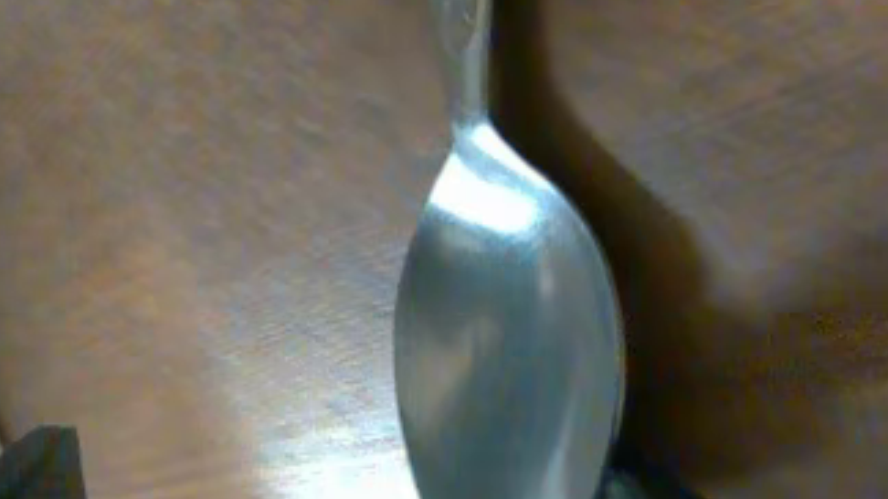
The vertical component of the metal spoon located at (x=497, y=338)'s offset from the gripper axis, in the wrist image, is 1.9 centimetres up.
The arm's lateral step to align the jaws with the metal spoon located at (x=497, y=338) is 1.7 centimetres to the right.
